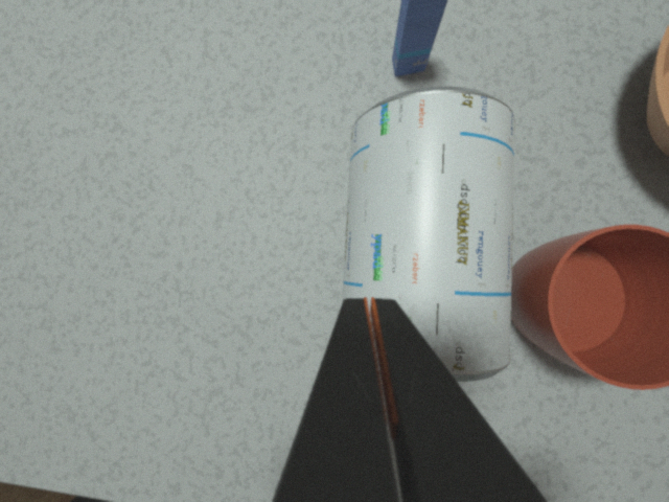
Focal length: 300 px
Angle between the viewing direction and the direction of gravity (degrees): 6
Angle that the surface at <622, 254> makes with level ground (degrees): 84
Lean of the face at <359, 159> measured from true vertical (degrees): 28
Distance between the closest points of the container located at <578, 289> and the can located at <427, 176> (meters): 0.014
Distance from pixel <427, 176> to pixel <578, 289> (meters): 0.125
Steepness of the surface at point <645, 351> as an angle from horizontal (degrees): 87
